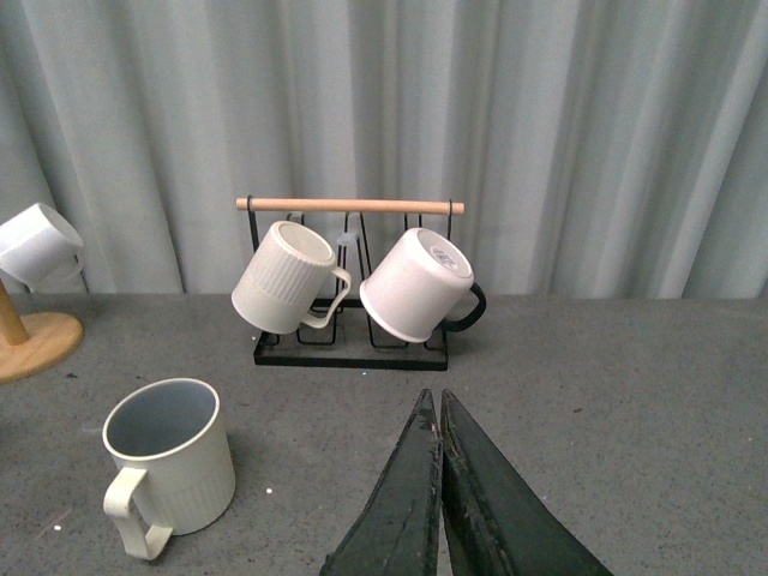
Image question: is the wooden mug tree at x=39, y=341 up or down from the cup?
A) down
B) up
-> B
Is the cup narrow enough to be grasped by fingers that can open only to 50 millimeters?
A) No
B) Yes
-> A
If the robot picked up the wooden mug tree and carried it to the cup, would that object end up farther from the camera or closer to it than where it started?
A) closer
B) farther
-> A
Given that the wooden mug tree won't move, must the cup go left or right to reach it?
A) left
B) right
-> A
